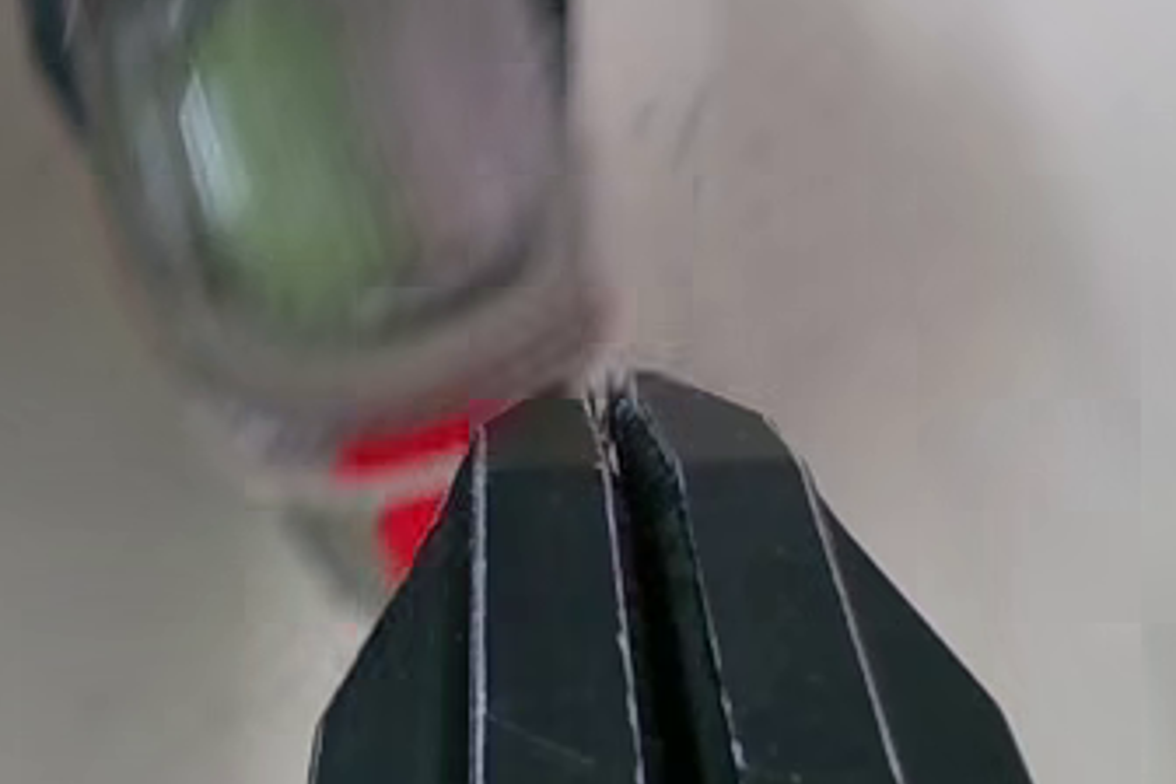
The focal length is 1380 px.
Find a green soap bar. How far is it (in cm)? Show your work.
Pixel: (302, 229)
Edges: (197, 183), (360, 128)
Span in pixels = √((360 − 197)² + (183 − 128)²) = 172 px
True span ≈ 1.6 cm
Distance = focal length × true span ÷ span in pixels = 1380 × 1.6 ÷ 172 = 12.8 cm
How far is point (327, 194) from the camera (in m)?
0.128
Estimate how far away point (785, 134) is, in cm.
23.0
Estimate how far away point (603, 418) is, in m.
0.091
